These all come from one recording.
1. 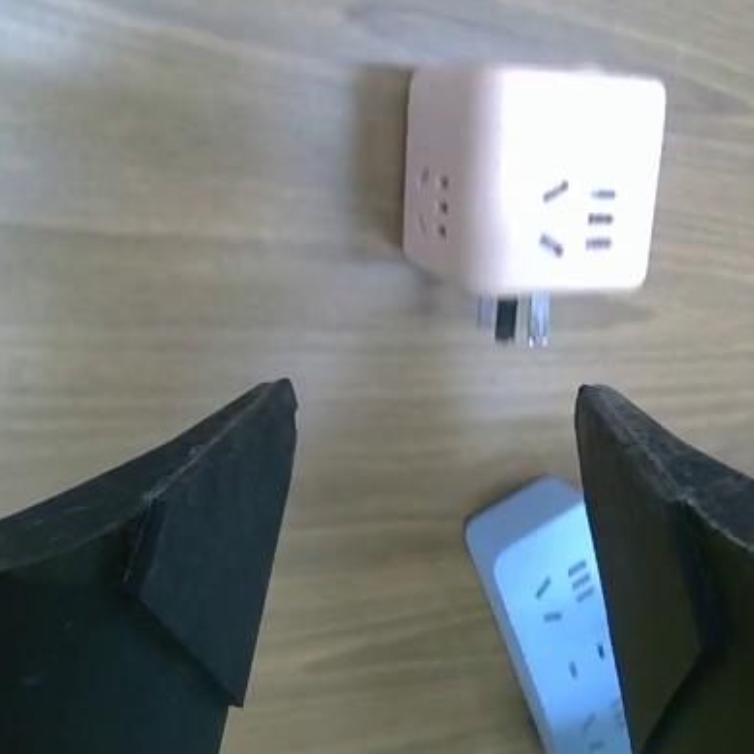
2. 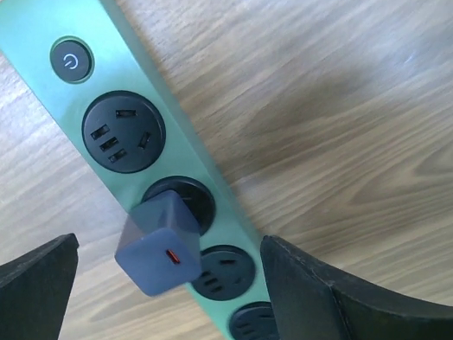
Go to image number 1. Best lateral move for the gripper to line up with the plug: right.
